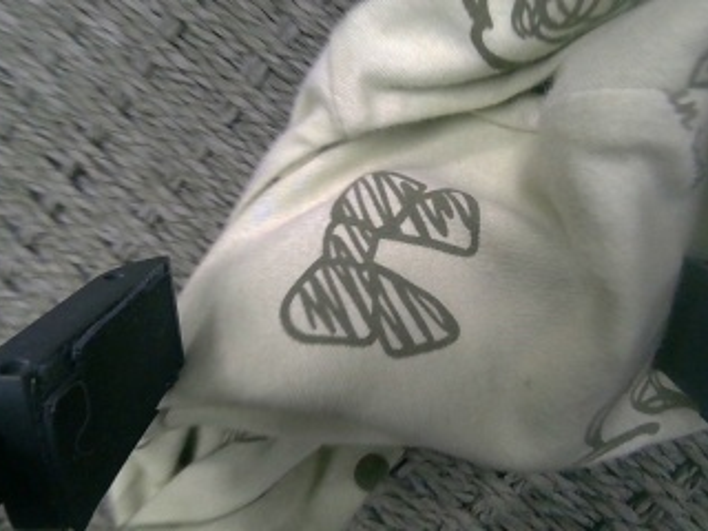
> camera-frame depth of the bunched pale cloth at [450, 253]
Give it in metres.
roughly 0.080m
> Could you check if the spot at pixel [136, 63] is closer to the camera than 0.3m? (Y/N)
Y
